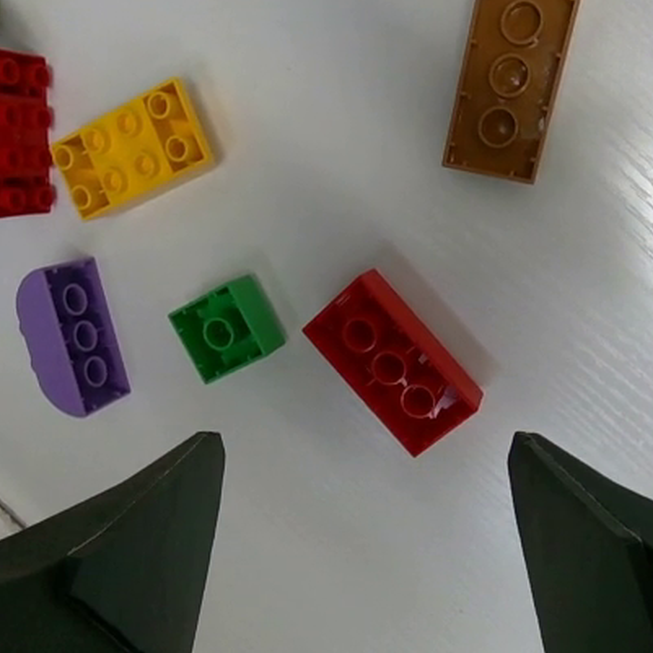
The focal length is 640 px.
> If a sheet slid horizontally across the camera's lens and covered the brown brick near x=515, y=70 before the green brick near x=227, y=328, which side did it come in from, right or left? Answer in JSON.
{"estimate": "right"}
> Trimming the picture from its right side, which would disappear sooner: the brown brick near x=515, y=70 or the red brick near x=393, y=362? Answer in JSON.
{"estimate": "the brown brick"}
> With y measured upward from the image's bottom edge, is the y of the brown brick near x=515, y=70 greater than the y of the red brick near x=393, y=362? Answer in JSON.
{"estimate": "yes"}
> Tap the green brick near x=227, y=328 on its side nearest the red brick near x=393, y=362. Does it scoot left or right as the camera sees it? Answer in JSON.
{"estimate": "left"}
